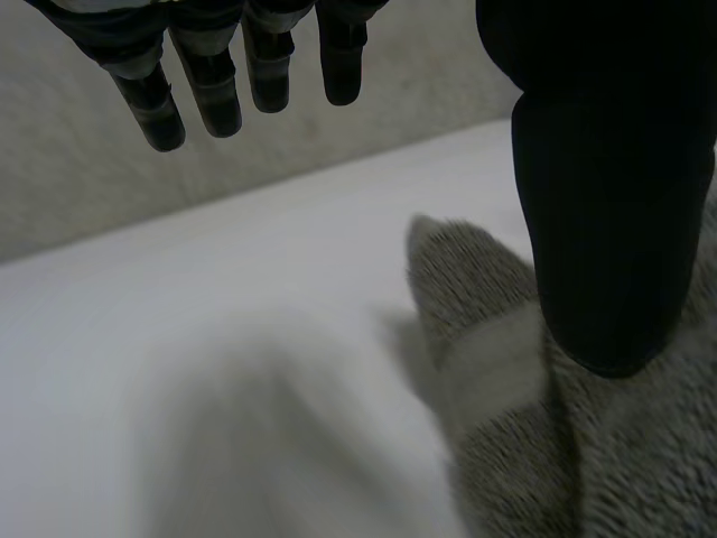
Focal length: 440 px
- is the point at (102, 170) further away than 880 mm from cam
(Y/N)
- N
- How far away does the point at (8, 221) sit from the point where this was shot (mm)?
- 528 mm
- Is it more than 1000 mm from the camera to the point at (143, 184)? (Y/N)
- N
- How much distance separates the camera from the point at (312, 101) (mm)?
- 693 mm
- Looking at this photo, what's the depth of the point at (62, 253) (mm)?
- 543 mm
